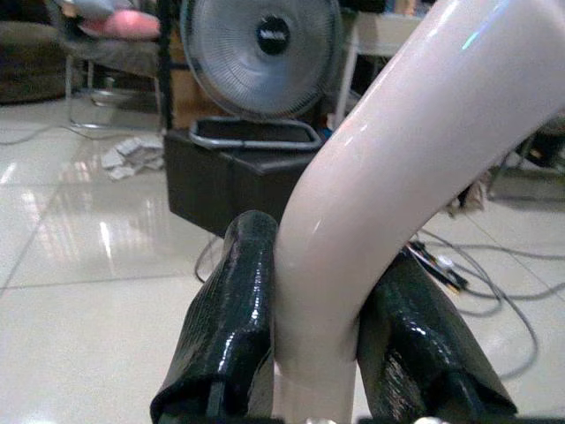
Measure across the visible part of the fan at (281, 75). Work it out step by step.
Actual span ≈ 39.2 cm
Opposite edges: (193, 75), (334, 75)
Span in the image = 334 - 193 = 141 px
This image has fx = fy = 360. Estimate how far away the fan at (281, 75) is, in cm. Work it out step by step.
Depth = focal length · actual span / span in the image = 360 · 39.2 / 141 = 100.1 cm
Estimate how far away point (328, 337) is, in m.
0.073
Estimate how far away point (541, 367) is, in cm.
86.4
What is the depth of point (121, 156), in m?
1.418
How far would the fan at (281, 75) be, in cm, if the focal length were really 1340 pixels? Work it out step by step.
Depth = focal length · actual span / span in the image = 1340 · 39.2 / 141 = 372.5 cm
